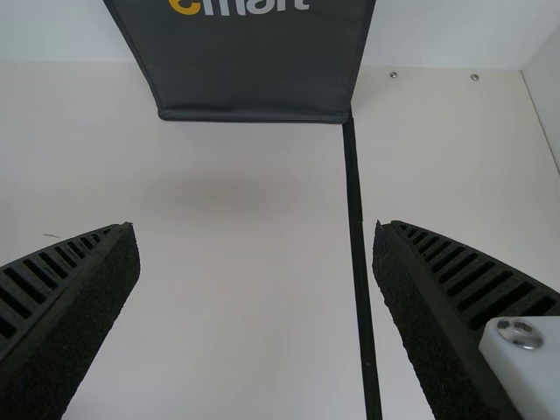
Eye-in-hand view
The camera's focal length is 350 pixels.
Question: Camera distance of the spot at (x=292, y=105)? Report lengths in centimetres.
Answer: Around 50.6 centimetres

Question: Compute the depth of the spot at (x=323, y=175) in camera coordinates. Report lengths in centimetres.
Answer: Around 49.4 centimetres

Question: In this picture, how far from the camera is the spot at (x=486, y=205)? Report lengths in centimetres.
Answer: Around 48.1 centimetres

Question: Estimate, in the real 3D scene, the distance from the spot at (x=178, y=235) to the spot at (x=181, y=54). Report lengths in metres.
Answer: Around 0.230 metres

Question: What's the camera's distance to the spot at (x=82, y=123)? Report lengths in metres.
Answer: Around 0.521 metres

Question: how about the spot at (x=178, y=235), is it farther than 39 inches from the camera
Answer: No

